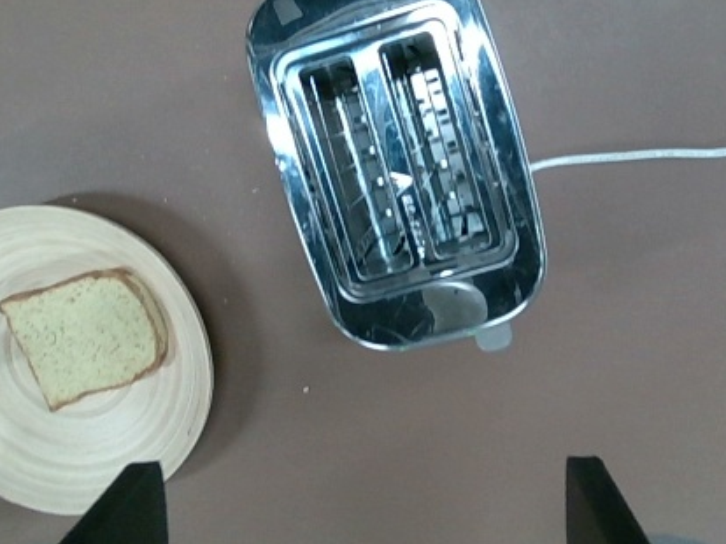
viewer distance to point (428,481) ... 67cm
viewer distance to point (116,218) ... 66cm
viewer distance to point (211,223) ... 65cm
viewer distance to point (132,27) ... 61cm
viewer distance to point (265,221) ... 64cm
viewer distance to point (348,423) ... 67cm
